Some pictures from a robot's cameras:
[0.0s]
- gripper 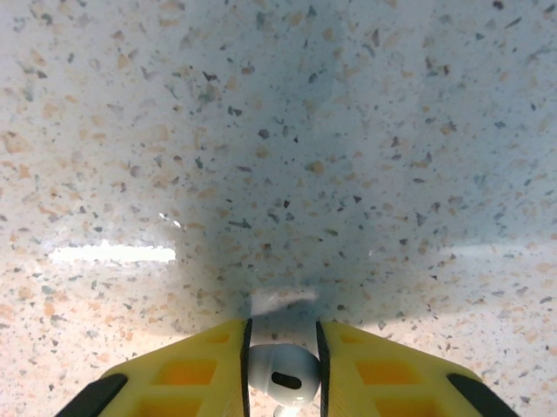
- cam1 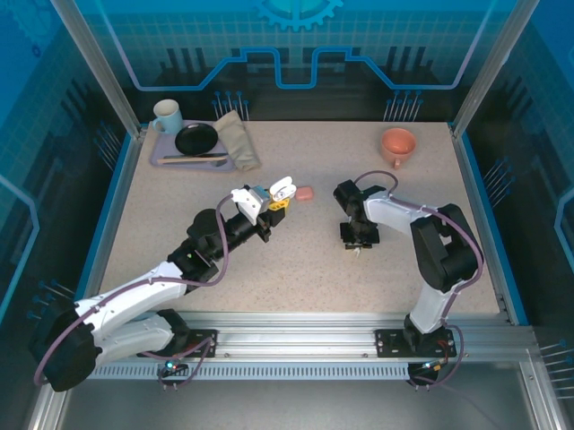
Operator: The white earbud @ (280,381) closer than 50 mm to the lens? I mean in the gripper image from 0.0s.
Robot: no
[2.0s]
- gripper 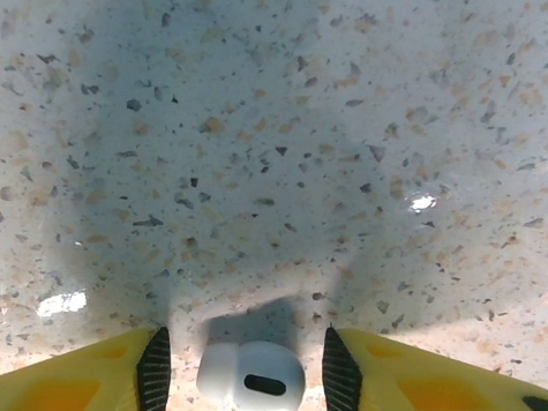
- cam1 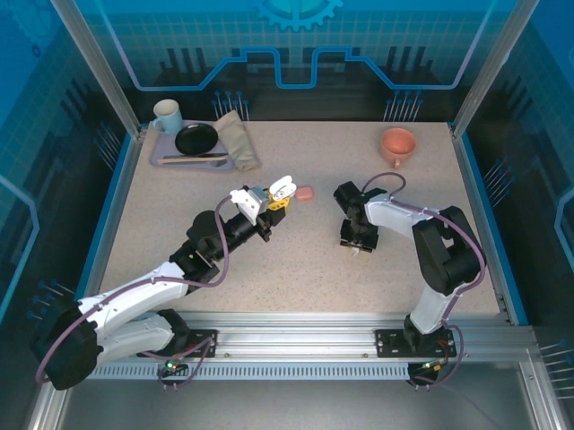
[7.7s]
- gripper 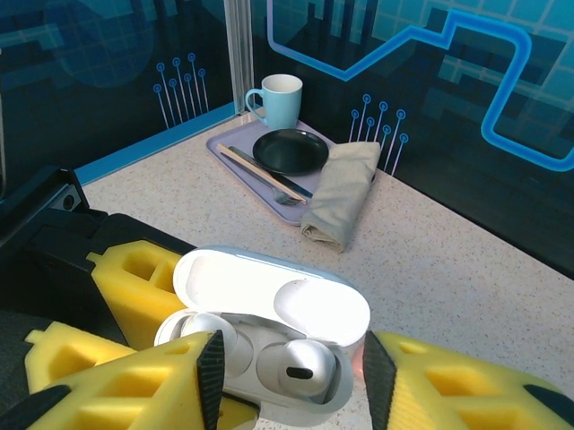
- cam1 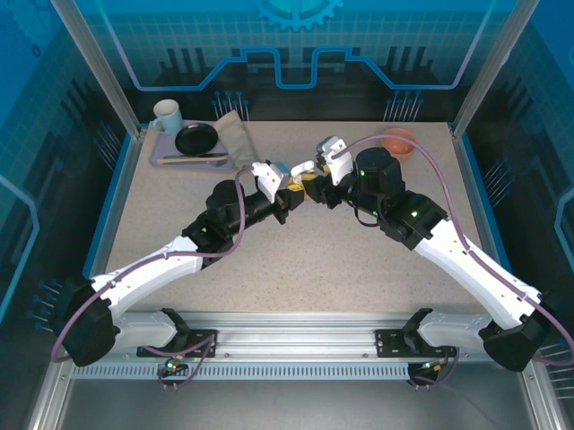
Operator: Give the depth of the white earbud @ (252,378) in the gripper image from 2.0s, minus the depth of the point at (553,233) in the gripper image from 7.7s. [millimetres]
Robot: -431
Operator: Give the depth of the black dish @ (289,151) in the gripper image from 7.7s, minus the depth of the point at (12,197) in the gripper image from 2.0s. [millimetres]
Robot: 633
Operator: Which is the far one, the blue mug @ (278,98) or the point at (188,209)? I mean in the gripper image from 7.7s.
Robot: blue mug @ (278,98)
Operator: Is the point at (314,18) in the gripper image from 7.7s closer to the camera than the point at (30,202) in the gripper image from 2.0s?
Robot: no
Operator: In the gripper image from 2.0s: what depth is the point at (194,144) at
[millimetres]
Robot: 80
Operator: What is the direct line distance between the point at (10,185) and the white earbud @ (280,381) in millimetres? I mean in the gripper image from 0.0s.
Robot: 78
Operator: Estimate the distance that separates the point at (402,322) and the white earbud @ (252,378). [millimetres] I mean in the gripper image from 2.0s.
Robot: 35
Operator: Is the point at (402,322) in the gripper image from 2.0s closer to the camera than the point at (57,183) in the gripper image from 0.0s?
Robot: no
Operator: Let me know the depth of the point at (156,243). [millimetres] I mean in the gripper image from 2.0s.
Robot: 87
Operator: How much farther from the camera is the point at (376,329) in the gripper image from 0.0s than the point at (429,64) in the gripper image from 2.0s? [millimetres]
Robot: 22
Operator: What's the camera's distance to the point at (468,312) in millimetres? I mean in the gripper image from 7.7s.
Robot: 484
